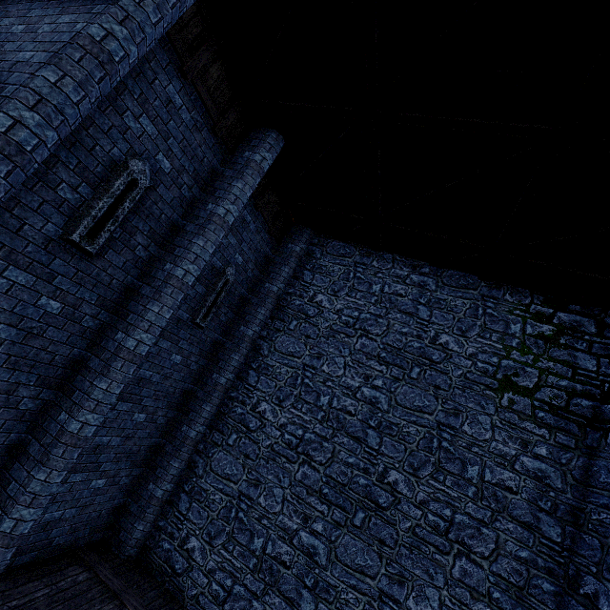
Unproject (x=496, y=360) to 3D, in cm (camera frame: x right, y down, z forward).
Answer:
(454, 133, 725)

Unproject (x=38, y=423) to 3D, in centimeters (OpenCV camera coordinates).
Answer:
(-438, 195, 502)

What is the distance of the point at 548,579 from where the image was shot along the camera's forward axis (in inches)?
217

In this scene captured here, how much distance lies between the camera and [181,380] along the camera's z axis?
25.8ft

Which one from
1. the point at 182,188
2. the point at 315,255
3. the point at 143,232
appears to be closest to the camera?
the point at 143,232

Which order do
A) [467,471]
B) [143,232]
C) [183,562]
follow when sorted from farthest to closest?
1. [183,562]
2. [467,471]
3. [143,232]

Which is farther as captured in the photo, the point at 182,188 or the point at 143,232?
the point at 182,188

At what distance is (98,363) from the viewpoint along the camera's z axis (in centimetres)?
524

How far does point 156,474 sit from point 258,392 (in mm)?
3168

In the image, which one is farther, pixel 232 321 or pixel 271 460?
pixel 232 321

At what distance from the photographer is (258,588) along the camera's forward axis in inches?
256

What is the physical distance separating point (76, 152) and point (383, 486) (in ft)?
27.1

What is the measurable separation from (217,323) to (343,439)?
14.6 feet

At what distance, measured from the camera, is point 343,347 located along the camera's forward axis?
27.1 feet

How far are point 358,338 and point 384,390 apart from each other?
148 centimetres

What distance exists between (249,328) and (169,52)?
6152 millimetres

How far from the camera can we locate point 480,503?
6.23 metres

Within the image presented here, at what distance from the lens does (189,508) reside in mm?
7477

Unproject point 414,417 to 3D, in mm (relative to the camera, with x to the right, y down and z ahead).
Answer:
(2559, 2649, 7152)

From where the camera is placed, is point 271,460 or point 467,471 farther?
point 271,460

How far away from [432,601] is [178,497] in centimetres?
594

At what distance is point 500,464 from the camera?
6414 millimetres

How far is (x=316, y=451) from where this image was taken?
7.34 meters
